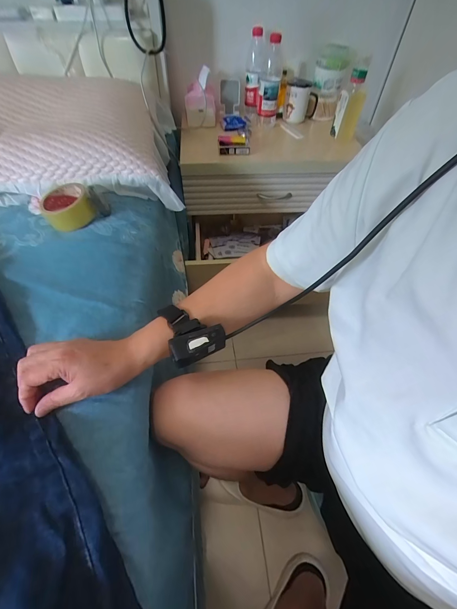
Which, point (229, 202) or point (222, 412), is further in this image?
point (229, 202)

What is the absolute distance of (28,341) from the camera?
39.7 centimetres

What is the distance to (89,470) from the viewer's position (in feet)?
1.007

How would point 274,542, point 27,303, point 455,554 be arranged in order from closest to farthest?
point 455,554, point 27,303, point 274,542

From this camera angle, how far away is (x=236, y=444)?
39.5 centimetres

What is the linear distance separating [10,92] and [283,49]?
0.764m

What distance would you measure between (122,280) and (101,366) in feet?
0.623

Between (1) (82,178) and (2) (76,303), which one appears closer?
(2) (76,303)

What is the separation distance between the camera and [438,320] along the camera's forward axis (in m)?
0.185

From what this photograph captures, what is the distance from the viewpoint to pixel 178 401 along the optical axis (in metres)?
0.388

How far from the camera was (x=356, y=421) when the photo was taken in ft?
0.882

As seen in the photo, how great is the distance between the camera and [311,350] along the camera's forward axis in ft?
3.209

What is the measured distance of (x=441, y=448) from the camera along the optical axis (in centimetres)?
18.9

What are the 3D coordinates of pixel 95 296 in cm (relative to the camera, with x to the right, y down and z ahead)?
(-20.9, -1.2, 44.7)

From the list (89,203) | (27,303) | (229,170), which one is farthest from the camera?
(229,170)

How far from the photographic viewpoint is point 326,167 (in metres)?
0.880

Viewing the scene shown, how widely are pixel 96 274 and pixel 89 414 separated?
0.234 meters

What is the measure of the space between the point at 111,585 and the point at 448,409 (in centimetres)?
30.6

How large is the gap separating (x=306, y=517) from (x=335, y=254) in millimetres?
699

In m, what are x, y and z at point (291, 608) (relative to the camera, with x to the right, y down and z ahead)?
(0.117, 0.564, 0.522)

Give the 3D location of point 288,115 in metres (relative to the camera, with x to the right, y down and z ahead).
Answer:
(0.198, -0.625, 0.946)

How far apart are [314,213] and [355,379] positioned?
17.5 cm

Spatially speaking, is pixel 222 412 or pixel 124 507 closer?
pixel 124 507
